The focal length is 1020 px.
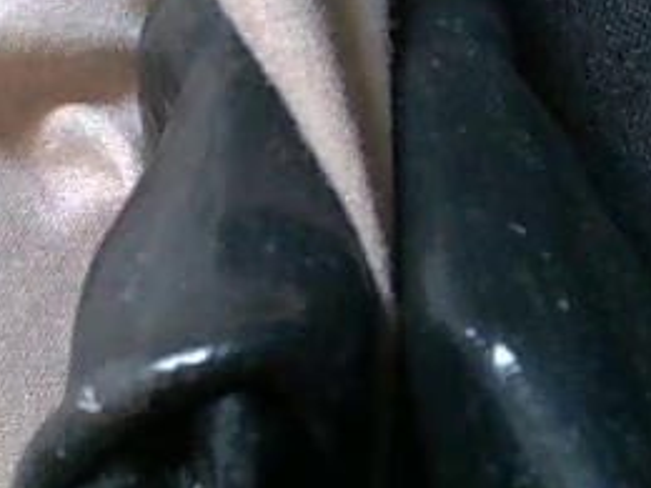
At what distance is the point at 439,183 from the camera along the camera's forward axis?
0.059 m

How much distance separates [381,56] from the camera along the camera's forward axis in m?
0.064

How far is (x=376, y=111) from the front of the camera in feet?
0.205

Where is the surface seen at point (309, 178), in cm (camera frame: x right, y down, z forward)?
(-0.1, -0.4, 5.9)

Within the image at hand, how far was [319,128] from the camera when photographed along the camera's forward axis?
61 millimetres

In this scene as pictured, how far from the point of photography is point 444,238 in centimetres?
5.8

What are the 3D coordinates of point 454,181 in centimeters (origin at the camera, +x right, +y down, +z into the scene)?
(0.7, -0.4, 5.9)

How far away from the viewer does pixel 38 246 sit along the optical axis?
87mm

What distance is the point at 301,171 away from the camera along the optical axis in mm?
59

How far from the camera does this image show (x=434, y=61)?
0.066 metres

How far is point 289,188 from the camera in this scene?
0.058 m
